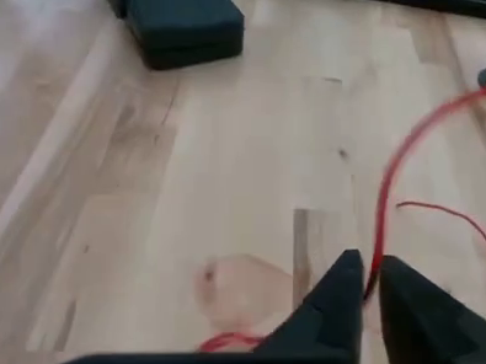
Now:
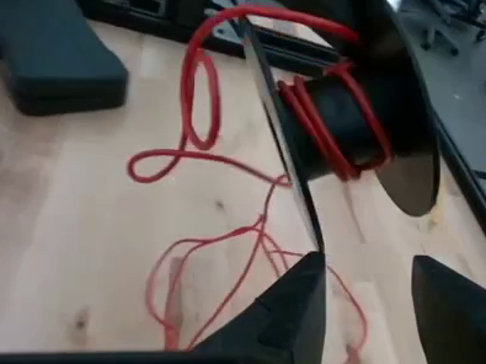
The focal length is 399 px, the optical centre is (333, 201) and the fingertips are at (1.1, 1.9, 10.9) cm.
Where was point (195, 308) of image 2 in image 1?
[321, 262]
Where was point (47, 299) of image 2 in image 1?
[178, 249]
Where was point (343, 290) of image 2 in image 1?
out of view
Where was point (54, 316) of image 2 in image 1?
[185, 267]
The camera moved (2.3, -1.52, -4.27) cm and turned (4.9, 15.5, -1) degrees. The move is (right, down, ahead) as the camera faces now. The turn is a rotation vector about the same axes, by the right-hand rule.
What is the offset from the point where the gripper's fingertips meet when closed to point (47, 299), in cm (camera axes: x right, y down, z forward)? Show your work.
Match in image 1: (178, 249)
Lens distortion: small, but there's too little parallax to triangulate reliably
Depth by eye ~ 25.0 cm
Right of the camera ~ -18.2 cm
Down from the camera ~ 6.2 cm
From the fingertips = (right, down, depth) - fingertips = (-18.2, 6.2, 25.0) - (1.1, 1.9, 10.9) = (-19.3, 4.3, 14.1) cm
Is that point where the fingertips would close? no
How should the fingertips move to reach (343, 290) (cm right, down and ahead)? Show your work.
Match in image 1: out of view, so can't triangulate
Depth by eye ~ 34.8 cm
Right of the camera = (x - centre x) * depth / focal length = (343 - 333) * 34.8 / 399 = 0.9 cm
Down from the camera = (y - centre y) * depth / focal length = (290 - 201) * 34.8 / 399 = 7.8 cm
From the fingertips = (right, down, depth) - fingertips = (0.9, 7.8, 34.8) - (1.1, 1.9, 10.9) = (-0.2, 5.9, 23.9) cm
Is that point where the fingertips would close? no
